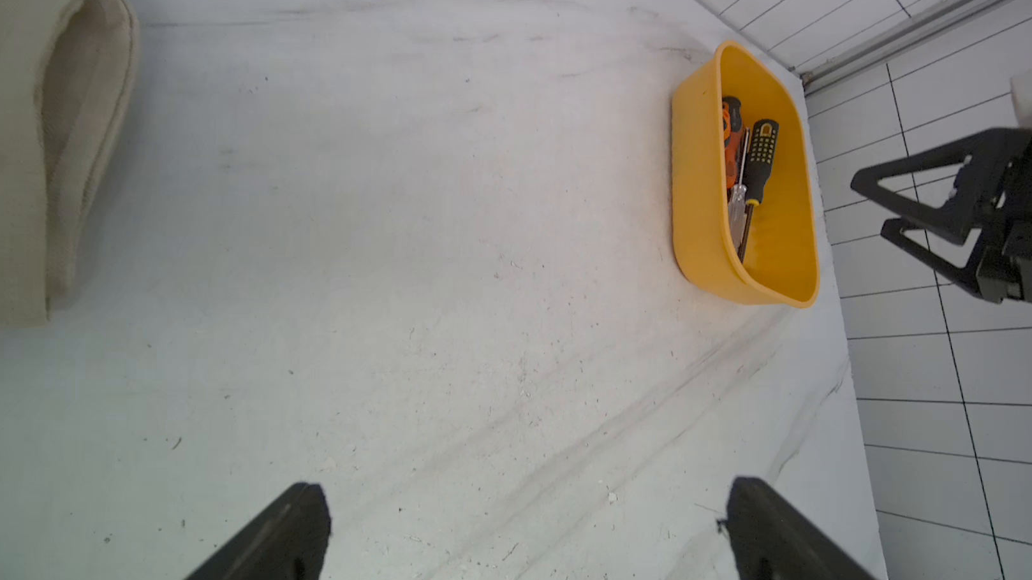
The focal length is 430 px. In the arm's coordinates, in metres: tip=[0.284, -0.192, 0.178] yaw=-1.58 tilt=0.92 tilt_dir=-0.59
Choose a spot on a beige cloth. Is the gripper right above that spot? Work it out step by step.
Beige cloth: at (6, 58)
Spot straight below the gripper: (327, 427)
Gap right in the picture: about -0.133 m
Gap up in the picture: about 0.131 m
Picture right, in the arm's axes = (cos(yaw), sin(yaw)) = (cos(-1.58), sin(-1.58)) = (-0.009, -1.000)
Picture up, in the arm's axes = (-sin(yaw), cos(yaw)) = (1.000, -0.009)
Move = gap right * picture right + gap up * picture up = -0.133 * (-0.009, -1.000) + 0.131 * (1.000, -0.009) = (0.132, 0.132) m
New position = tip + move = (0.284, -0.192) + (0.132, 0.132) = (0.416, -0.060) m
Length of the move = sqrt(0.132^2 + 0.132^2) = 0.187 m
Lined up (within 0.02 m)? 0.187 >= 0.02, so no
